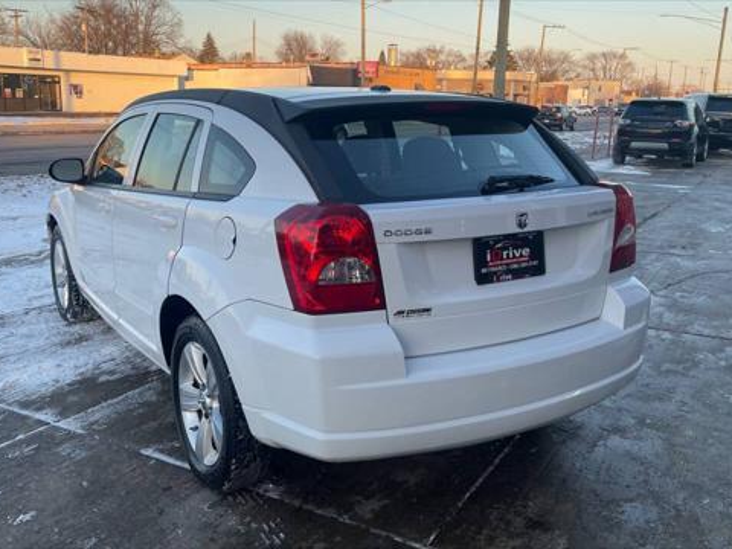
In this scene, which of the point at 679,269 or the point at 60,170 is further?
the point at 679,269

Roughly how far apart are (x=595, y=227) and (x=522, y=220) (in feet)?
1.64

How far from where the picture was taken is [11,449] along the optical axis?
358 centimetres

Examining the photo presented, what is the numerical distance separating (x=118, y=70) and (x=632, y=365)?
2551 inches

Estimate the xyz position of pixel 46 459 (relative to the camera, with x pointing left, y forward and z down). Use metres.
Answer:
(1.53, 3.48, 0.89)

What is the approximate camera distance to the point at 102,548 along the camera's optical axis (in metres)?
2.81

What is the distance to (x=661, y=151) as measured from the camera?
18.9 metres

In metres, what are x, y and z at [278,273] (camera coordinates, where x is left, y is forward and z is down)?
(0.31, 2.62, 0.00)

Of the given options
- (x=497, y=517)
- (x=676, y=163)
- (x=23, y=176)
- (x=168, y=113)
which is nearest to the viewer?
(x=497, y=517)

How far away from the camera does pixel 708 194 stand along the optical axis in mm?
14164

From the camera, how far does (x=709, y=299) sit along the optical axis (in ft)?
21.8

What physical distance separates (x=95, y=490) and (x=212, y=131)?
1667 mm

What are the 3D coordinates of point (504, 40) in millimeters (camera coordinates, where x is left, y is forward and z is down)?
(-3041, 16538, -5174)

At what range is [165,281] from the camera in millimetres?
3333

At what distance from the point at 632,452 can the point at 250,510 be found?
6.23ft

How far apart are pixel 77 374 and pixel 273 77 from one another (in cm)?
6769

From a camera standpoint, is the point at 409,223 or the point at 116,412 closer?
the point at 409,223

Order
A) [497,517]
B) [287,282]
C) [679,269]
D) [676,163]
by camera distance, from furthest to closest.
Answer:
[676,163]
[679,269]
[497,517]
[287,282]

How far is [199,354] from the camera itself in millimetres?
3197

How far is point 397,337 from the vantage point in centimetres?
261

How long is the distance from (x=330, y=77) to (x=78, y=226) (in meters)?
67.3

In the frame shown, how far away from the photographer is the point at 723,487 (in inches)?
133
